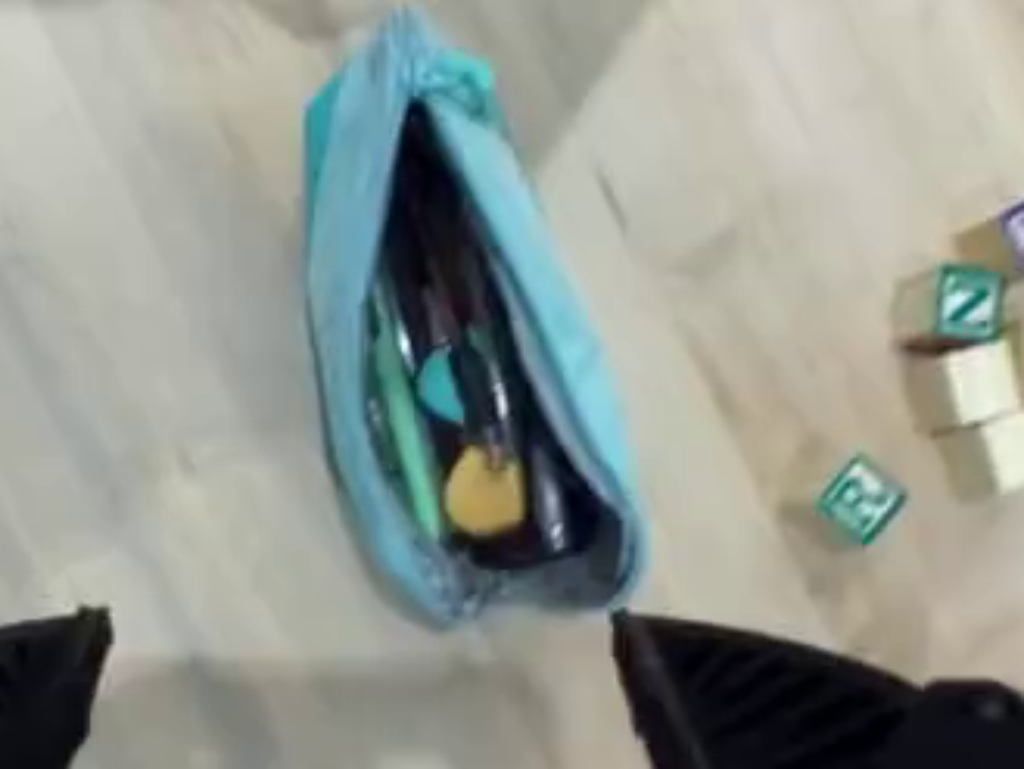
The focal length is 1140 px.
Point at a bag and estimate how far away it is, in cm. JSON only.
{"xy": [406, 94], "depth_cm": 39.3}
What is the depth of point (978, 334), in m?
0.47
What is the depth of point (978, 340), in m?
0.47
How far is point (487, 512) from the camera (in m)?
0.44
